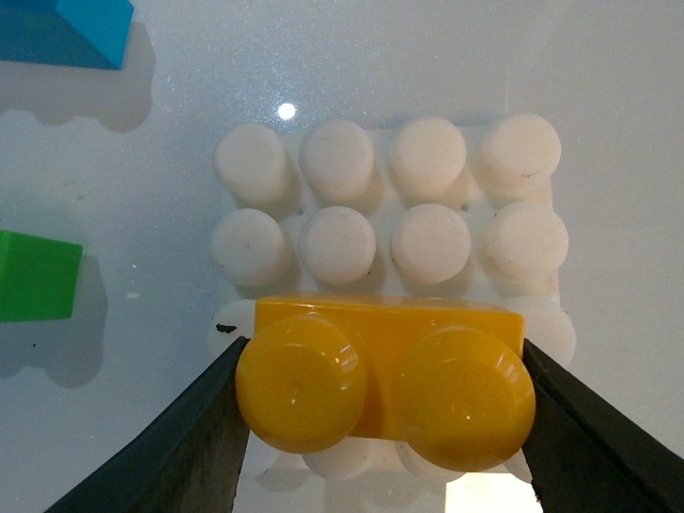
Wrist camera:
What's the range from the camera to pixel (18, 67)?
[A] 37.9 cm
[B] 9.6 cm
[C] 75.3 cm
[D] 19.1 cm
D
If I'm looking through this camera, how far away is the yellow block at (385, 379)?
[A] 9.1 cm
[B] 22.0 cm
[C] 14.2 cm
A
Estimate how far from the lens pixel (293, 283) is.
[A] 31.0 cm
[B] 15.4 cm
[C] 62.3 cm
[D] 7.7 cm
B
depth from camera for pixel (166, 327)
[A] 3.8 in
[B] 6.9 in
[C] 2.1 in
B
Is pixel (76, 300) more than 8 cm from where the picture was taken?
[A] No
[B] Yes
B
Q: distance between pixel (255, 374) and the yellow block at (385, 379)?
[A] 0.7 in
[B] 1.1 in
B
